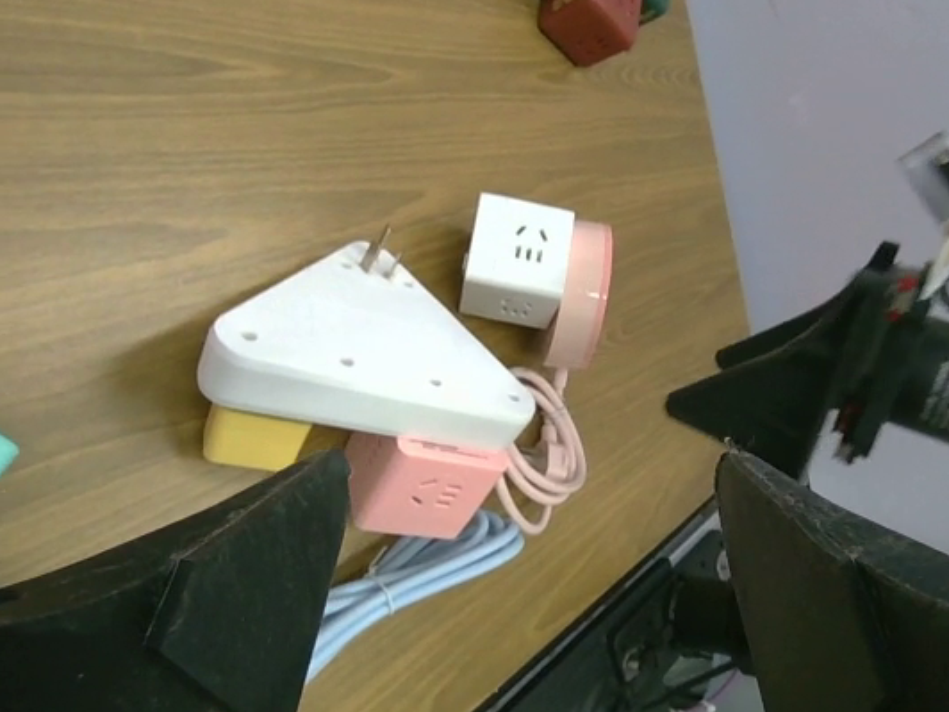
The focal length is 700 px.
- Need depth of the light blue power strip at (2, 450) from the camera. Use mm. A rough figure will do.
- about 246 millimetres
- side-to-side offset of the light blue power strip at (2, 450) from fingertips
Use mm. A rough figure will do.
- left 192 millimetres
- How far back from the lens is the red square socket adapter at (577, 329) (mm)? A rough figure will do.
- about 434 millimetres
